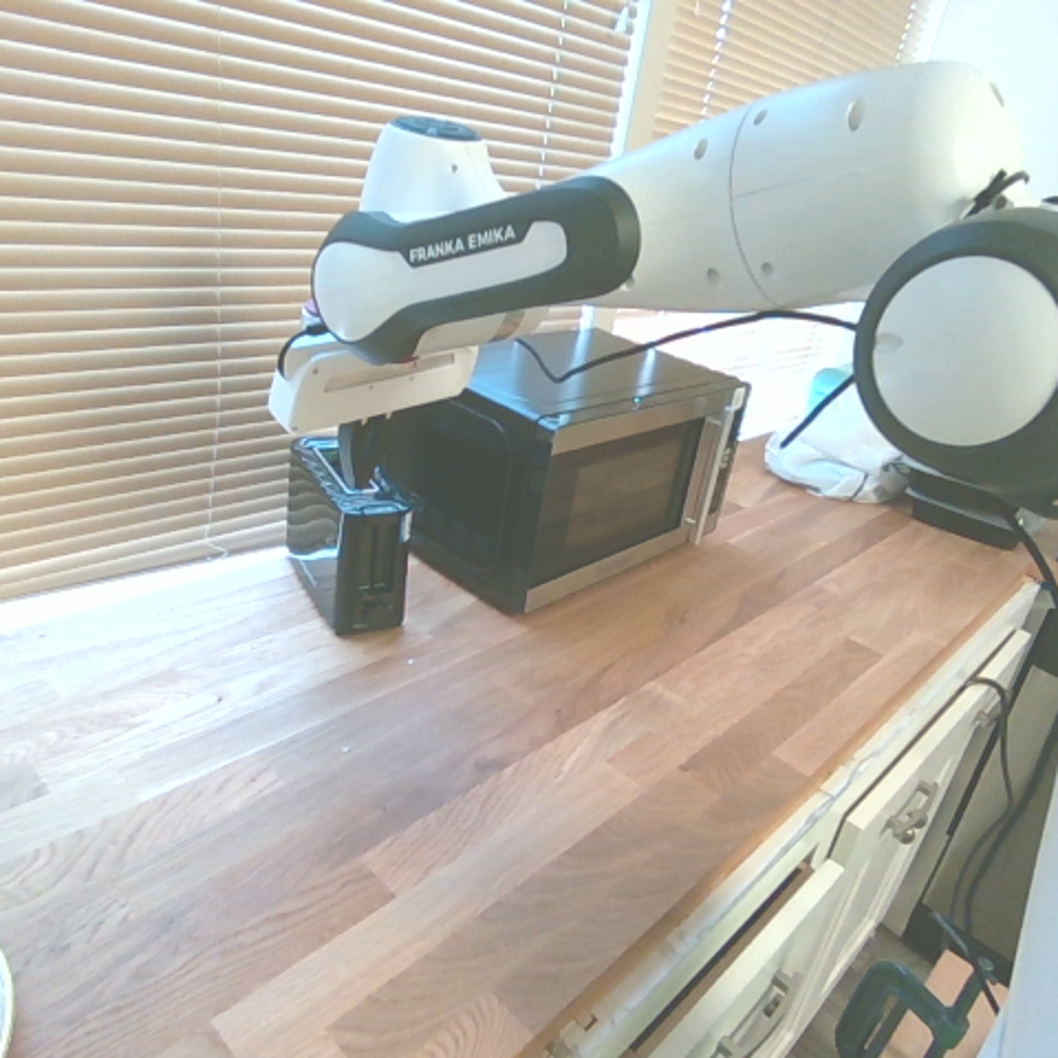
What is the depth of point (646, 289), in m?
0.472
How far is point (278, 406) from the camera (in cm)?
71.8
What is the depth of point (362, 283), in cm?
55.1
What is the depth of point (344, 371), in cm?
72.2
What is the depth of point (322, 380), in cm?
71.1
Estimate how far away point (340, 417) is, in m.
0.754
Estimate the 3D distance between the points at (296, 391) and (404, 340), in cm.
17.5
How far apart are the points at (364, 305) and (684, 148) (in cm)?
21.9
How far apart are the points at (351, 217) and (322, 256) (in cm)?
3.1
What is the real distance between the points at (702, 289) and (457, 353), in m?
0.378
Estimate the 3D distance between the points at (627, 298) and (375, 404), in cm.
35.1
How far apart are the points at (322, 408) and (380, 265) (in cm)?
21.5
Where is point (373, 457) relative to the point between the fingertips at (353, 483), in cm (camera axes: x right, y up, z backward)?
2.4, 2.4, 2.6
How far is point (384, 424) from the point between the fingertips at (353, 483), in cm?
8.0
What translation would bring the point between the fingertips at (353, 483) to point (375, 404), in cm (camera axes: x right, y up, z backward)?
3.7, 6.5, 8.4
